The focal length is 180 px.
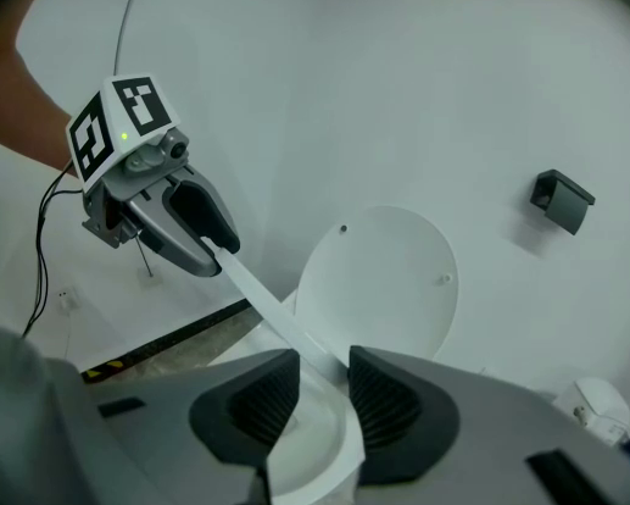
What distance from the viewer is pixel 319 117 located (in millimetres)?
709

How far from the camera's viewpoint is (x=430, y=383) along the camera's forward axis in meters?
0.055

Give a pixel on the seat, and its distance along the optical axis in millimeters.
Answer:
[256, 295], 138 millimeters

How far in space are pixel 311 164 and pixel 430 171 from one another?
1.616 ft

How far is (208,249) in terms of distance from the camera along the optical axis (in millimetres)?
161

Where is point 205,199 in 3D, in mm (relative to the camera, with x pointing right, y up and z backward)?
(-129, 63, -195)

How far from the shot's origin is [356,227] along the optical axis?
43.3 centimetres

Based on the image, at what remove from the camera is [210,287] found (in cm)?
82.3

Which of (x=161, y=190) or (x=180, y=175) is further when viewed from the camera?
(x=180, y=175)

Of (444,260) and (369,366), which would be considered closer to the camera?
(369,366)

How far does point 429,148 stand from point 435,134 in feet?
0.172

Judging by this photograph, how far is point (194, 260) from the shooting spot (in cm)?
14.6

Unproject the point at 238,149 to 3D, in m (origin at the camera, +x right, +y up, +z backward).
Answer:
(-0.324, 0.436, -0.694)

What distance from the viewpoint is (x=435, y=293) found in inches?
12.62

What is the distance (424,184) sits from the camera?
1.829 ft

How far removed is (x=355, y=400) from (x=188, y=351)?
3.057ft

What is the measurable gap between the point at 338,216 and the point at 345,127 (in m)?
0.371

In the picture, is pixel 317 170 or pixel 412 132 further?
pixel 317 170
